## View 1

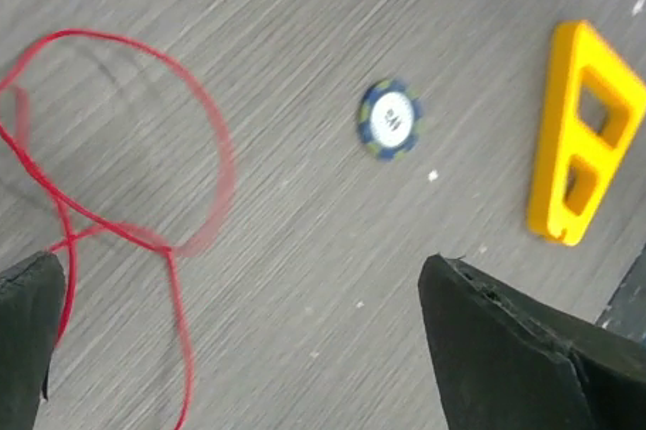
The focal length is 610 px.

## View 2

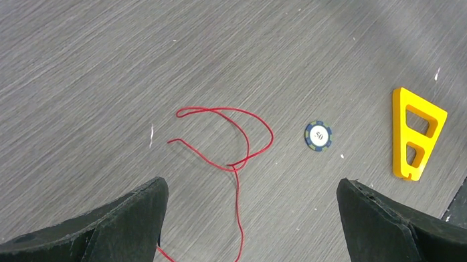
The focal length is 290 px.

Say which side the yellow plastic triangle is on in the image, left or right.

right

